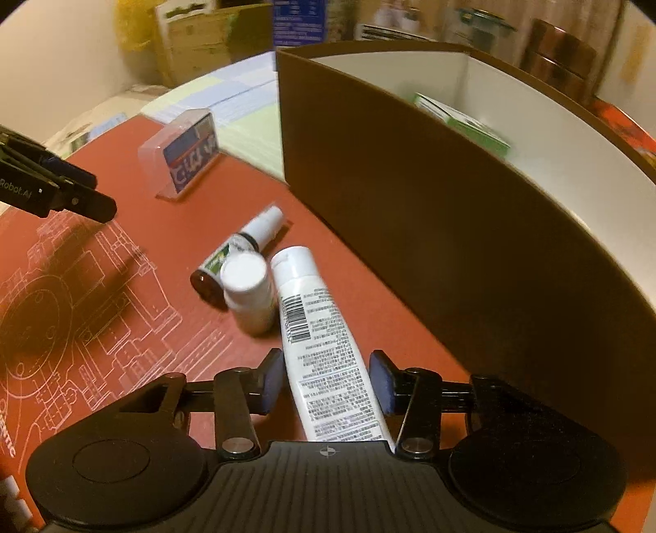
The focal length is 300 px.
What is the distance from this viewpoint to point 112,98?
1.097m

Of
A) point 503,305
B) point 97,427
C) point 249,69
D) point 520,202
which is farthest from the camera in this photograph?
point 249,69

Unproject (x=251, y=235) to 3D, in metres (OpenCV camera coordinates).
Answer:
(-0.050, -0.032, 0.198)

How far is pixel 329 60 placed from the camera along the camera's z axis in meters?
0.183

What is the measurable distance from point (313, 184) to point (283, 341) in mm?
123

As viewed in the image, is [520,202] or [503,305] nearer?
[520,202]

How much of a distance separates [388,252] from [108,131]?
0.455 m

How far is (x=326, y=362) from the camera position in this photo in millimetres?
127

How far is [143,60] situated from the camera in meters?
1.026

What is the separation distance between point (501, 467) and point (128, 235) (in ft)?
0.912

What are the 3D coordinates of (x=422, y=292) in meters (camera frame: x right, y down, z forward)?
(0.055, 0.005, 0.171)

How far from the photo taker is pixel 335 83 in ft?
0.437

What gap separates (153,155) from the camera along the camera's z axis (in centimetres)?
20.8

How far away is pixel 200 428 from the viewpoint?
144 millimetres

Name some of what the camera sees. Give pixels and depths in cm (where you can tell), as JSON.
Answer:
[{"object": "clear plastic case", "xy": [180, 156]}, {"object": "white tube", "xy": [323, 340], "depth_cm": 13.4}, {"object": "small white bottle", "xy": [248, 289], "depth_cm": 14.4}, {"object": "brown box", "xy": [410, 204], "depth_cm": 14.1}, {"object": "green packet", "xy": [463, 119], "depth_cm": 23.4}]

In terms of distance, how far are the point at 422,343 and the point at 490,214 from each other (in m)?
0.100

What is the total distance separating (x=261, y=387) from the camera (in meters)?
0.093

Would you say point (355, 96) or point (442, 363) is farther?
point (442, 363)
